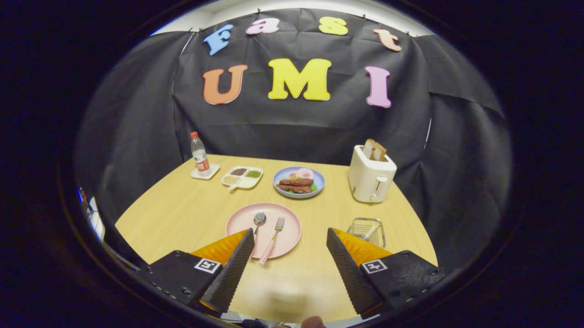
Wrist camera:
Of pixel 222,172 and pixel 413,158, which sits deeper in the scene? Pixel 413,158
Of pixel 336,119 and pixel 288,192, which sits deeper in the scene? Pixel 336,119
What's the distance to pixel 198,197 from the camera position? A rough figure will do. 0.45 meters
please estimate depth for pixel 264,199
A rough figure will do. 0.48 meters
